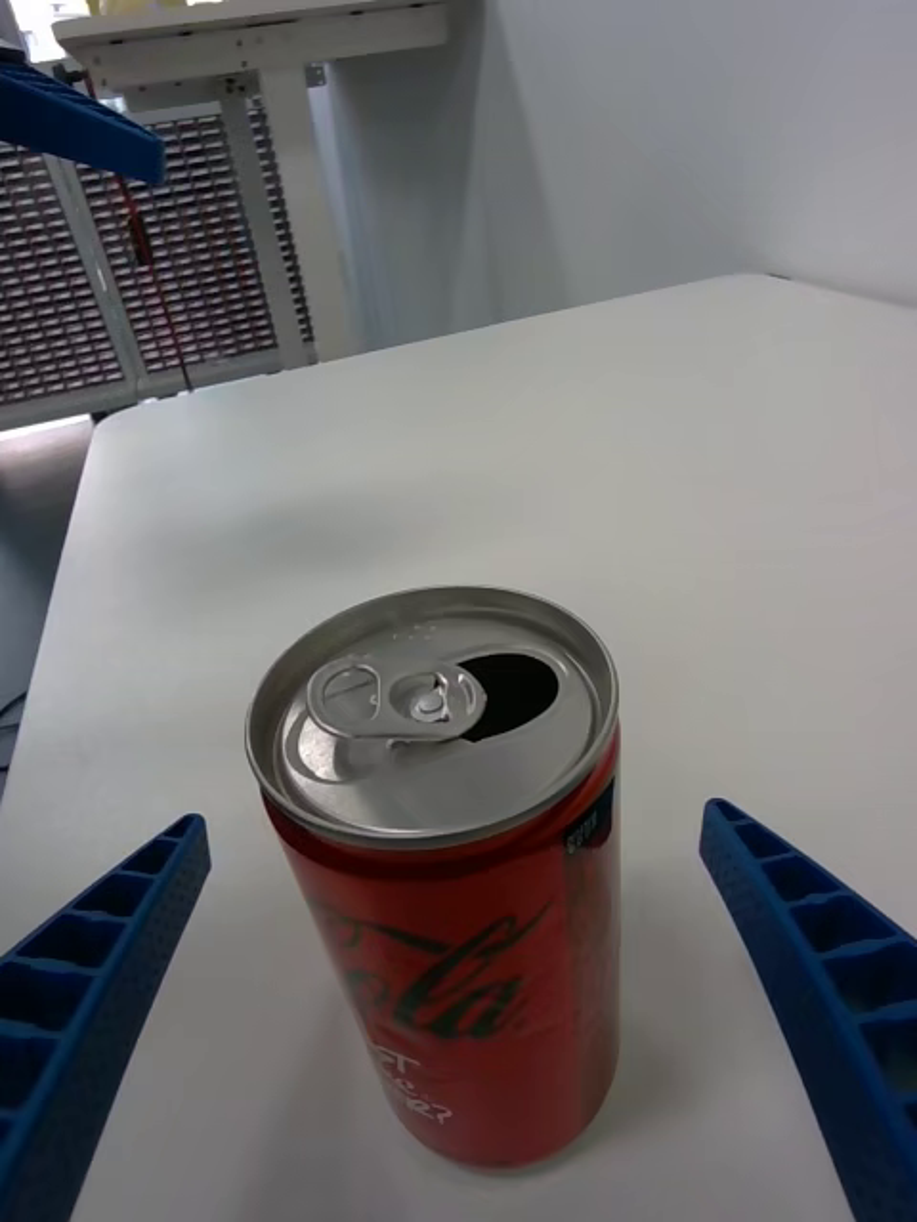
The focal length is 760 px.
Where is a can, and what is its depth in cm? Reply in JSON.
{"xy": [449, 812], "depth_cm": 8.9}
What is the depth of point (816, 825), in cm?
19.9
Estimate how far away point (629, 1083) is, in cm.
15.3
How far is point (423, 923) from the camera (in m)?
0.093
